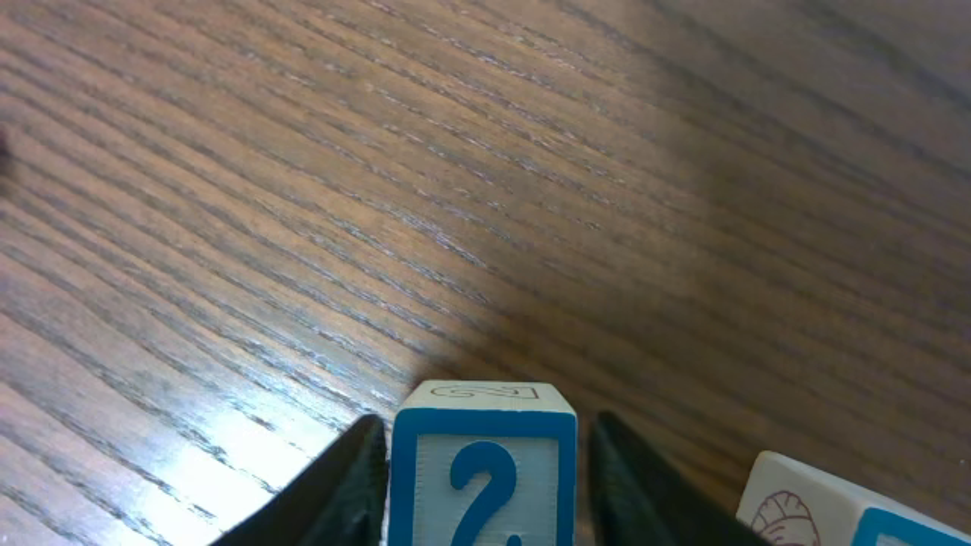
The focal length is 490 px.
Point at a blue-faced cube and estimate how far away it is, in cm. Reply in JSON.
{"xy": [483, 437], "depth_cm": 7.9}
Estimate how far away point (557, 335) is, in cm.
11.1
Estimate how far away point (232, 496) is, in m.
0.109
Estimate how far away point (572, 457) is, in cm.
7.9
